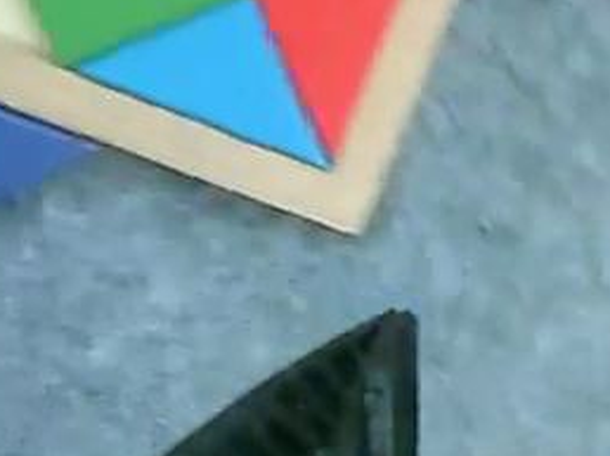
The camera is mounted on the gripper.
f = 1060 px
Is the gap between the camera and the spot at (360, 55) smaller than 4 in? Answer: no
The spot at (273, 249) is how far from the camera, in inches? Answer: Approximately 8.3 in.
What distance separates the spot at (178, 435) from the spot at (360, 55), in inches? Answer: 3.4 in
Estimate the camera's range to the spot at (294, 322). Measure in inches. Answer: The depth is 8.5 in.
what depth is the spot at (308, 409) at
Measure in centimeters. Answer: Close to 10.6 cm.
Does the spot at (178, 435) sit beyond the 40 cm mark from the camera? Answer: no
